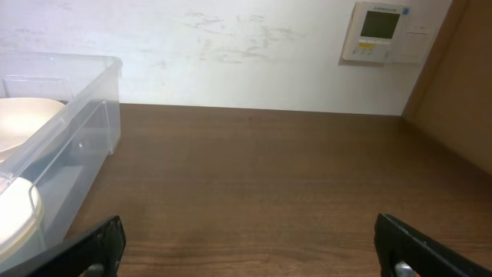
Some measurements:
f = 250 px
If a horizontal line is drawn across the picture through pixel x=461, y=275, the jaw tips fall above it.
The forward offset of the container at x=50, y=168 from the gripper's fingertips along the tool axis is 0.120 metres.
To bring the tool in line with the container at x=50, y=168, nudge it left.
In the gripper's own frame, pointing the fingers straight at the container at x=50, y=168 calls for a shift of 0.177 metres to the left and 0.048 metres down.
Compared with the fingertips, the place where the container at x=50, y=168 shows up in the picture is higher.
